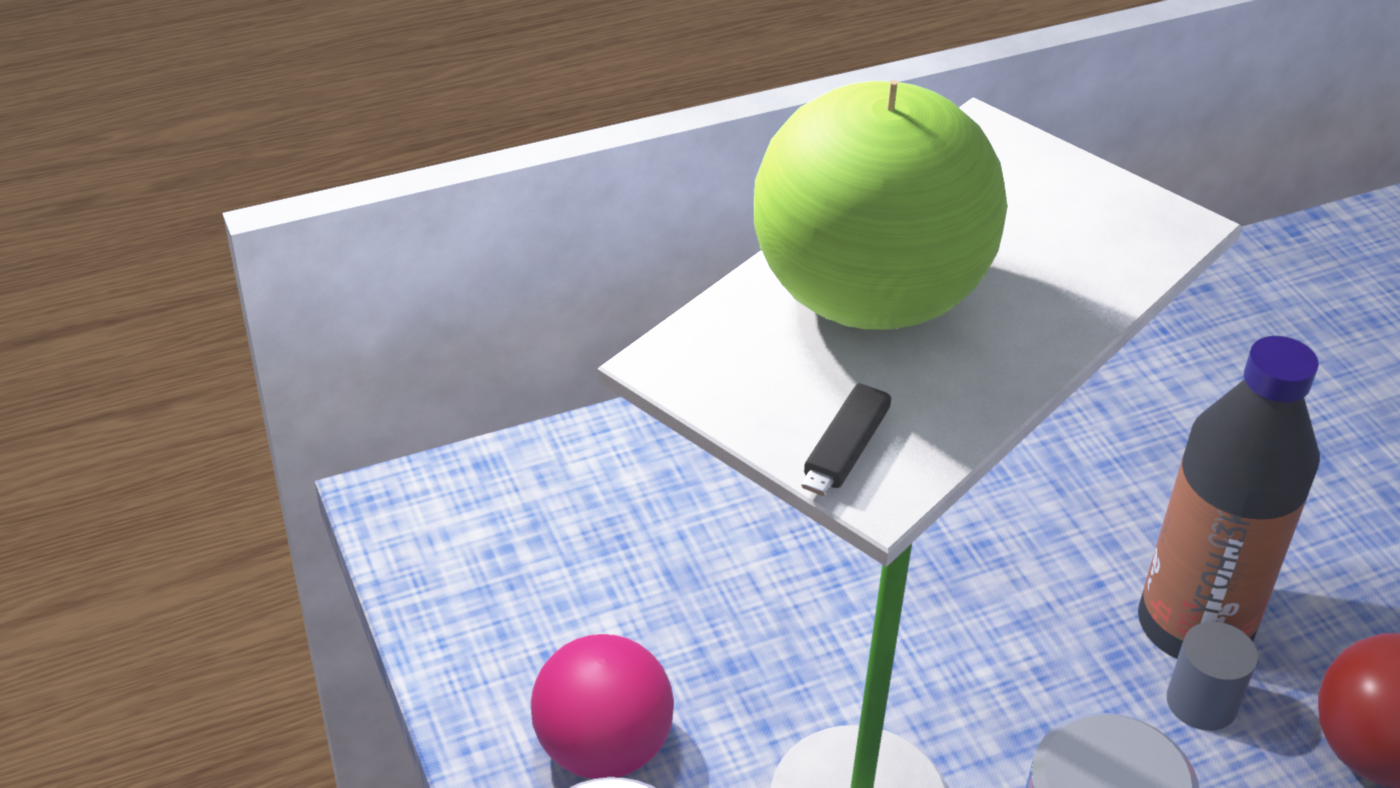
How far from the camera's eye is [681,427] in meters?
0.579

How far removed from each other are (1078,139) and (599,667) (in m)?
0.548

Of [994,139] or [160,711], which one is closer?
[994,139]

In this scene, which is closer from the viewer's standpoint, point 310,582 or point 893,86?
point 893,86

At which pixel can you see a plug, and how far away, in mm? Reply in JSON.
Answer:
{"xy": [845, 439], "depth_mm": 562}

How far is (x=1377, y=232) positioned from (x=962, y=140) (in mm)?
696

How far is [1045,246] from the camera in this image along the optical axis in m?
0.646

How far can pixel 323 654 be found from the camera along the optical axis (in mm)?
1210

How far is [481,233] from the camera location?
102.8 cm

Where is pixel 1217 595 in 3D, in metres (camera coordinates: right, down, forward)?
(0.250, 0.097, 0.872)

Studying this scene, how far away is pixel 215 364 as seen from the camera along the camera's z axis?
2.049 meters

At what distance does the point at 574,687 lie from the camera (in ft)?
2.663

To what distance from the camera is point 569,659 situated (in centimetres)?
82.2

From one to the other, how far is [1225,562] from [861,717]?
19.9 cm

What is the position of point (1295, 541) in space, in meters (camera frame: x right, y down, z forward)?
(0.320, 0.079, 0.971)

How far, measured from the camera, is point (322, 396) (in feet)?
3.478

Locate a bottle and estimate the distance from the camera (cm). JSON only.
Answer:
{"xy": [1235, 500], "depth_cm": 82.9}

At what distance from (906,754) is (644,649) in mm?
135

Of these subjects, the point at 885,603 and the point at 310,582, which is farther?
the point at 310,582
